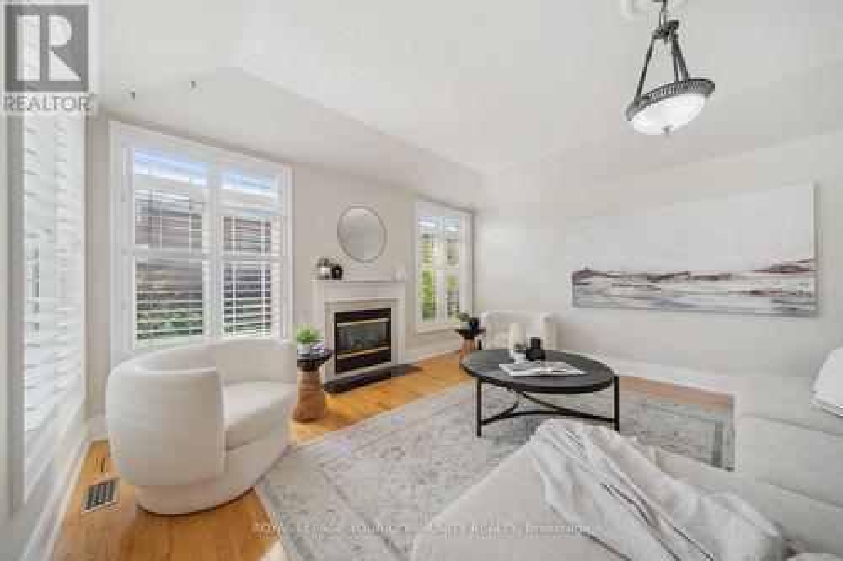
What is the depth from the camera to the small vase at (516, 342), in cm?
267.4
